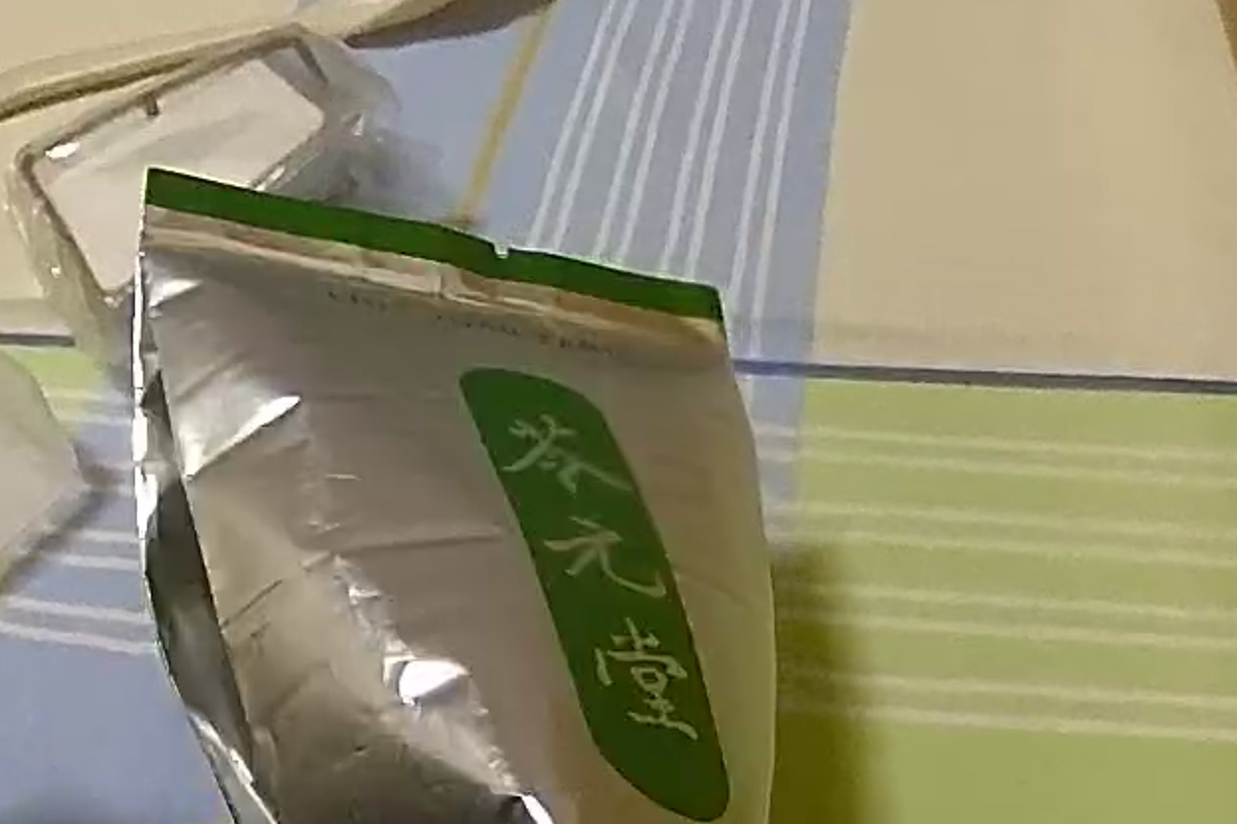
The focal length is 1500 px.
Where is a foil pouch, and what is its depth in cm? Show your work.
Position in the image: (449, 507)
Edge pixels: (198, 735), (770, 739)
Size in pixels = √((770 - 198)² + (739 - 735)²) = 572 px
True size ≈ 5.0 cm
Distance from the camera = focal length · true size / size in pixels = 1500 · 5.0 / 572 = 13.1 cm
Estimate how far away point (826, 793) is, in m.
0.221
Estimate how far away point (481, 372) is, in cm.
14.6
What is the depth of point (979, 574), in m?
0.241
